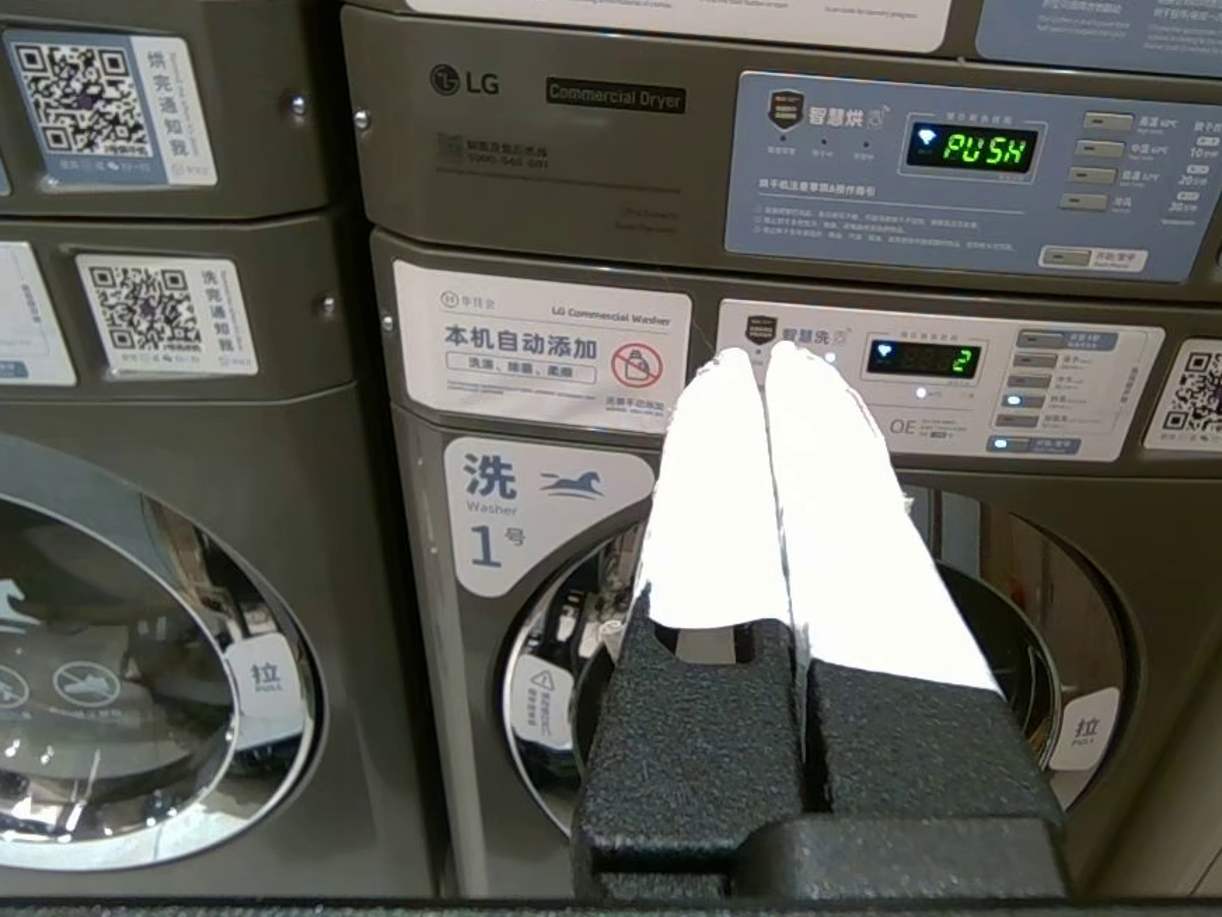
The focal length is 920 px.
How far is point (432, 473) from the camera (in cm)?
65.4
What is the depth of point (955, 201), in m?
0.518
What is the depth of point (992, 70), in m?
0.481
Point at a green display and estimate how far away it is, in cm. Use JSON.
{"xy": [953, 147], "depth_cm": 50.2}
